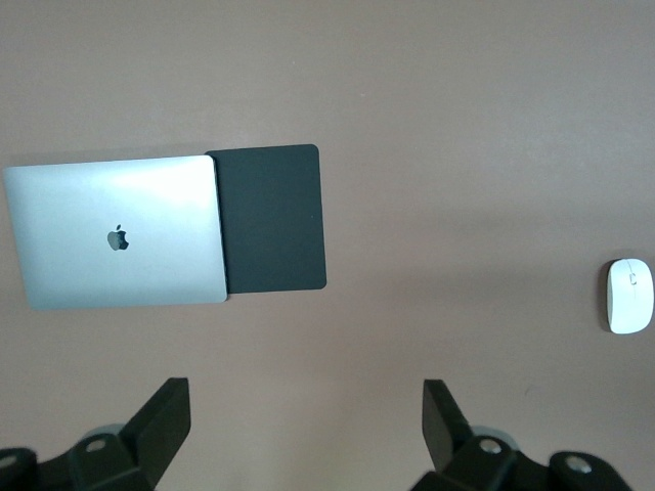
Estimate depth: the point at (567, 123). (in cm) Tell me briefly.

The depth of the point at (567, 123) is 54.1 cm.

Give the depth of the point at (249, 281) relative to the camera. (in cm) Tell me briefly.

From the viewpoint of this photo, the point at (249, 281) is 58.3 cm away.

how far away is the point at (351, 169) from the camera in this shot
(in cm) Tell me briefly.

The depth of the point at (351, 169) is 55.5 cm.

